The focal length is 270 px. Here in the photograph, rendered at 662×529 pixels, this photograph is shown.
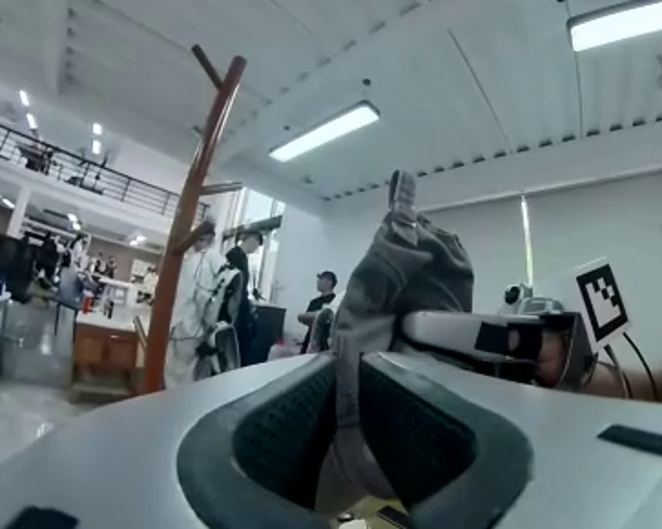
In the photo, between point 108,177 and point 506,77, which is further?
point 108,177

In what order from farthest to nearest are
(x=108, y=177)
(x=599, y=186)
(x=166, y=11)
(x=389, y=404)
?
1. (x=108, y=177)
2. (x=599, y=186)
3. (x=166, y=11)
4. (x=389, y=404)

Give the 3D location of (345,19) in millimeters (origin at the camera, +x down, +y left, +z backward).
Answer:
(-1482, -72, -1272)

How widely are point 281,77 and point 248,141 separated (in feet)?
2.763

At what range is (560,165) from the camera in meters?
2.088

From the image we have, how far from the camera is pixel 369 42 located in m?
1.381

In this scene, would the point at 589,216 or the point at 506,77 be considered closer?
the point at 506,77

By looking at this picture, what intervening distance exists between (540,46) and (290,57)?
1738mm

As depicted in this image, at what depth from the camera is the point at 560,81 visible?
1344mm

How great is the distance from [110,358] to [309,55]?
2893 mm

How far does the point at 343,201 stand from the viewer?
3.991 meters

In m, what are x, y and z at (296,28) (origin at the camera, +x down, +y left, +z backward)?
(-1.508, 0.248, -1.378)

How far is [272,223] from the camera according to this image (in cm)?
476.4

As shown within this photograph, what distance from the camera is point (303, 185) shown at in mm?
3850

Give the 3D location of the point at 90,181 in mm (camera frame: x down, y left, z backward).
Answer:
(-1578, 5239, -4739)

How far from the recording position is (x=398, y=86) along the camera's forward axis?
1.779 meters

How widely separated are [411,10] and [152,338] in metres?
1.895

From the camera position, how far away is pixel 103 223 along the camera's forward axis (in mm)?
4907

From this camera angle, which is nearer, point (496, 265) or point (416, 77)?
point (416, 77)

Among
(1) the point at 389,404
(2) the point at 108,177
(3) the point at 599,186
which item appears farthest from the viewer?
(2) the point at 108,177

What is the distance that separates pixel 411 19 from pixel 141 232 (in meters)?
6.140

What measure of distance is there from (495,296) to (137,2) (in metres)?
4.033

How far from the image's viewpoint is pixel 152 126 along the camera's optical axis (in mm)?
2566
